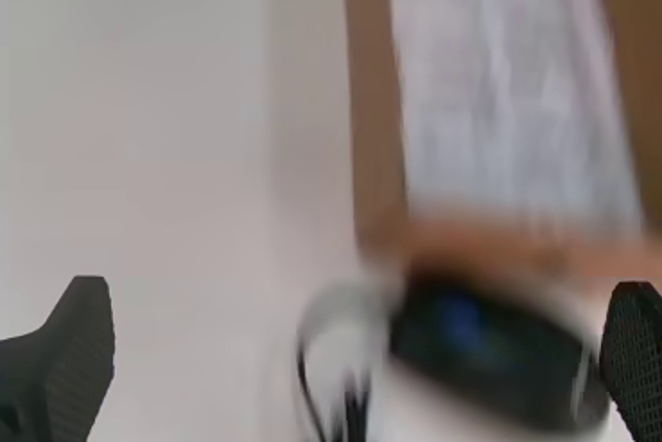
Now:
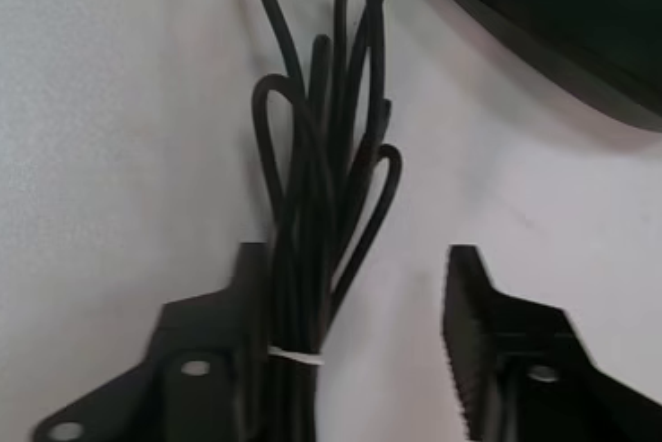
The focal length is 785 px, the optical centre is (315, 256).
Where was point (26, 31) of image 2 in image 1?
[181, 417]
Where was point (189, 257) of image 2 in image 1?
out of view
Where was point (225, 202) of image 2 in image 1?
out of view
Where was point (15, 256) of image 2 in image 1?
out of view
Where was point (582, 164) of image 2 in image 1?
out of view
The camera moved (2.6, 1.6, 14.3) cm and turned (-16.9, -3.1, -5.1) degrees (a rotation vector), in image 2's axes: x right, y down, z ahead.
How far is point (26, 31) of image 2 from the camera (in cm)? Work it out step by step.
In image 1: (181, 417)
Lens distortion: small
With the camera's turn undone = (181, 417) rotated by (16.9, 3.1, 5.1) degrees = (223, 173)
Shift in x = 223 - 26 = 197 px
Pixels from centre = 223 - 315 = -92 px
Depth = (focal length × move right - pixels from centre × move ahead) / shift = (785 × 2.6 - (-92) × 14.3) / 197 = (2041 - (-1315.6)) / 197 = 3356.6 / 197 = 17.0 cm
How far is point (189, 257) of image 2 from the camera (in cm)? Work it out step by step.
In image 1: out of view, so can't triangulate
Depth by eye ≈ 17.6 cm
